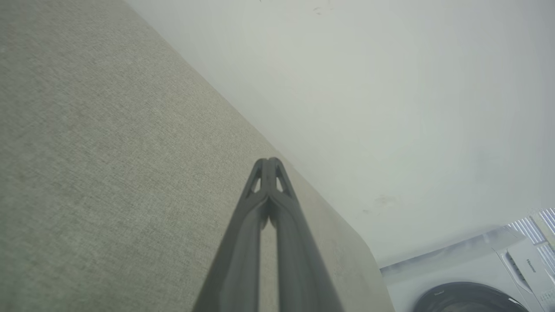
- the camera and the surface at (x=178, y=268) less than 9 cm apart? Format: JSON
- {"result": false}
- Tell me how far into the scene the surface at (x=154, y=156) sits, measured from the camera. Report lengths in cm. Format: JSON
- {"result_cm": 21}
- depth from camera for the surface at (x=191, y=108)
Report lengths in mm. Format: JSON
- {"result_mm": 295}
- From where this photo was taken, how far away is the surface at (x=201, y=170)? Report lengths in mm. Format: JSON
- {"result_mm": 244}
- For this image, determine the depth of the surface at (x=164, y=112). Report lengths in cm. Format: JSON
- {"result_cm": 25}
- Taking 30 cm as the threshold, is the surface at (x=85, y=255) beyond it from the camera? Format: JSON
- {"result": false}
